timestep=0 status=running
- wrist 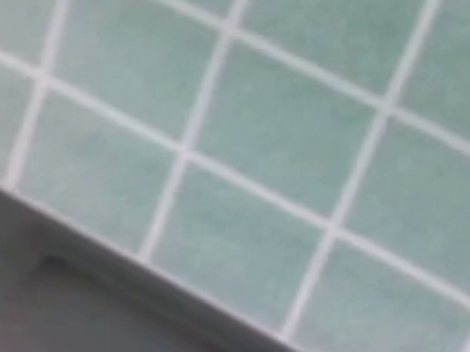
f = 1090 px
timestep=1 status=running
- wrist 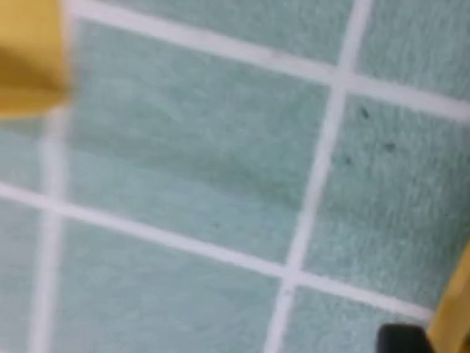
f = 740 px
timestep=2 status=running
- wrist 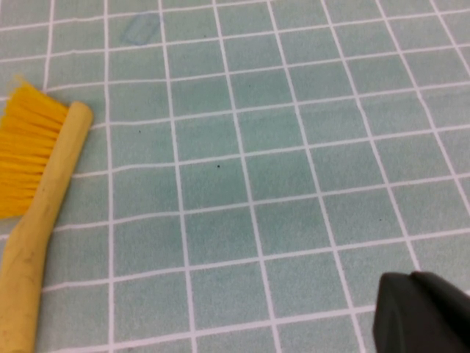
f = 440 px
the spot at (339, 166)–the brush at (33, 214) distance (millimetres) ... 216
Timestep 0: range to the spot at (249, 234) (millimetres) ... 318
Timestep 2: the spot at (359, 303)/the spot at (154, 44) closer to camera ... spot at (359, 303)
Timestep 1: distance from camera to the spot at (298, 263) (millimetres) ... 146
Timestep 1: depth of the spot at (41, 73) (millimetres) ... 139
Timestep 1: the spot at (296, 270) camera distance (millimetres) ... 147
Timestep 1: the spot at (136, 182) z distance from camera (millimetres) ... 145
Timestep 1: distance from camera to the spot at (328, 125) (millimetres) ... 133
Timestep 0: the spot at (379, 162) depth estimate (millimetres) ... 297
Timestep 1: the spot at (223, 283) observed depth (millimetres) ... 151
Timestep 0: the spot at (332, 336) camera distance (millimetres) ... 318
